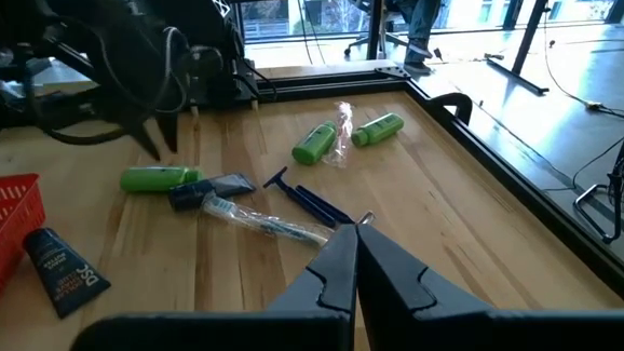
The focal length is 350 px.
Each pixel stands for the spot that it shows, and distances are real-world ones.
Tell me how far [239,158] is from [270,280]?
226 millimetres

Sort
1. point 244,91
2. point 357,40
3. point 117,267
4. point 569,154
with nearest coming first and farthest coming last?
1. point 117,267
2. point 244,91
3. point 569,154
4. point 357,40

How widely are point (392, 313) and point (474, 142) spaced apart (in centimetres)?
53.0

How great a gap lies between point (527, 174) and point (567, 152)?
1.403ft

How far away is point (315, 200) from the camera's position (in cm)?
43.9

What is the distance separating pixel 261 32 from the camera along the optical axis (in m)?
3.611

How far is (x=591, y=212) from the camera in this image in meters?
1.629

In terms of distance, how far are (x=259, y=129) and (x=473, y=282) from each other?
402 mm

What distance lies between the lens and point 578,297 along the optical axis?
0.333m

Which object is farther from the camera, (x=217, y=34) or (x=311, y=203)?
(x=217, y=34)

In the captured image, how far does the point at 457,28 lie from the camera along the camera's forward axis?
374.0 cm

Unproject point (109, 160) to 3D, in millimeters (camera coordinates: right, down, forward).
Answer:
(-297, -22, 522)

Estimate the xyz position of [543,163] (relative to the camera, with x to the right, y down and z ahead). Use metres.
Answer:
(1.368, -0.070, 1.992)

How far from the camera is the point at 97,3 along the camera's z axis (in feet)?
0.936

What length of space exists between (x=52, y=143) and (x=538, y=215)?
0.709 m

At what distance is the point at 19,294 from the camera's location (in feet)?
1.121

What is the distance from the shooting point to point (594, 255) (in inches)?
14.09

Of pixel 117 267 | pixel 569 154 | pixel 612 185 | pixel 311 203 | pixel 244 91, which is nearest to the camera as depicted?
pixel 117 267

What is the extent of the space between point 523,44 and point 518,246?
10.744 ft

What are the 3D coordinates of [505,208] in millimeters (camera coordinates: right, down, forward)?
(249, 43, 436)

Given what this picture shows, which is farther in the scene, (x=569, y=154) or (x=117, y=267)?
(x=569, y=154)

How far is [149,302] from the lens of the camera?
0.335m

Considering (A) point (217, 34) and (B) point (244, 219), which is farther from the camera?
(A) point (217, 34)
